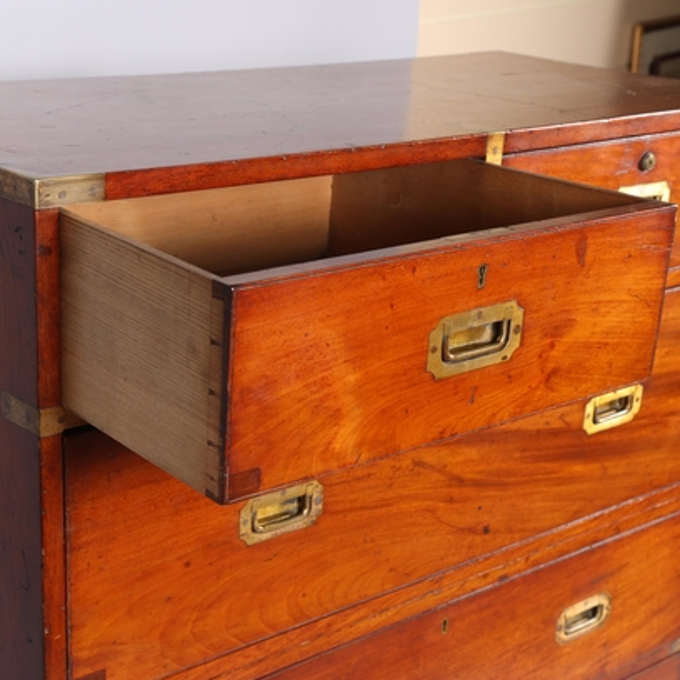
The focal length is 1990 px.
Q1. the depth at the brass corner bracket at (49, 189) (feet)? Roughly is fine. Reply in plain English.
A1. Somewhere near 6 feet.

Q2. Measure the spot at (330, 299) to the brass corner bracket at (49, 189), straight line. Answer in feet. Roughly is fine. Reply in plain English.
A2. Looks like 1 foot.

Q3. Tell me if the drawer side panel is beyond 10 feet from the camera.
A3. No.

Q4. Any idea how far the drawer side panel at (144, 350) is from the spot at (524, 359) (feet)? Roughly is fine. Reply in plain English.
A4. About 1 foot.

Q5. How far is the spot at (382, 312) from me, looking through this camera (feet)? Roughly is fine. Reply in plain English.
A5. 5 feet, roughly.

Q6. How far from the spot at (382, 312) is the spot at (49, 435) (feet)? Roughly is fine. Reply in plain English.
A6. Looks like 1 foot.

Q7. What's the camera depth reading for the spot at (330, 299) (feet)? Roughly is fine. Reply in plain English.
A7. About 5 feet.

